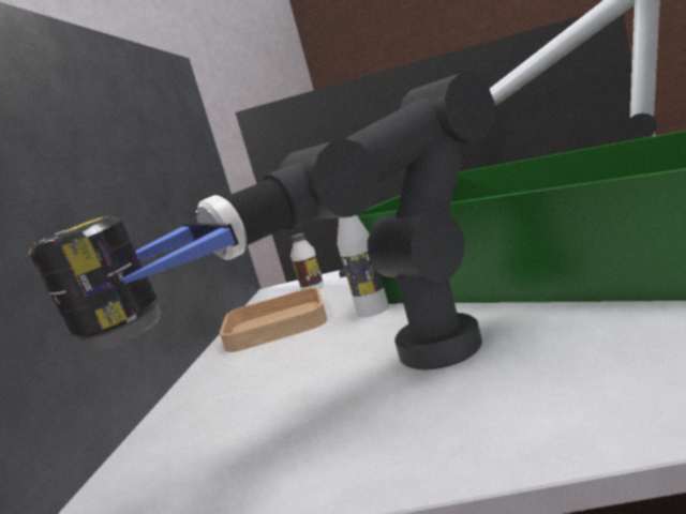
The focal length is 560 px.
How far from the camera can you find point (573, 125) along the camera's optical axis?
1583 mm

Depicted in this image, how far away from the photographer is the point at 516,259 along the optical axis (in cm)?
84.8

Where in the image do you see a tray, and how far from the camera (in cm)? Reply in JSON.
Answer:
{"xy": [270, 314], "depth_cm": 118.9}

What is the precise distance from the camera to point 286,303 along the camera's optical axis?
1.19 m

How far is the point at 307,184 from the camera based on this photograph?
0.63 meters

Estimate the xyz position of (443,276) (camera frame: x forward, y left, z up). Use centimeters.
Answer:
(70.6, -12.6, -2.5)

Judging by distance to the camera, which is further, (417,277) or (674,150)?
(674,150)

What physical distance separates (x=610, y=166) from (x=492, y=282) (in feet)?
1.34

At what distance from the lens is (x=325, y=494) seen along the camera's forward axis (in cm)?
52.8

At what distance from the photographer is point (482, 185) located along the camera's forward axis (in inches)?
50.13

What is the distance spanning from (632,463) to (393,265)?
35.7 cm

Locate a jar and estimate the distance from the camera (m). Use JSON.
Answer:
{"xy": [97, 283], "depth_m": 0.507}

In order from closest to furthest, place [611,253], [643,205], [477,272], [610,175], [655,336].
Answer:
[655,336] → [643,205] → [611,253] → [477,272] → [610,175]

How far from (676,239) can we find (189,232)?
1.954ft

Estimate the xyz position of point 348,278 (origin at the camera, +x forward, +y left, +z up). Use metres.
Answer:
(1.003, -0.011, -0.039)

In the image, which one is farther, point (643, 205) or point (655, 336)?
point (643, 205)

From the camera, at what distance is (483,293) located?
90.5cm

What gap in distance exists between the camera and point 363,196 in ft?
2.15

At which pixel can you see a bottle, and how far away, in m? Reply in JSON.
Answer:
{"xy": [306, 263], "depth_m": 1.271}

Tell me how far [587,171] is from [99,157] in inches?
35.25
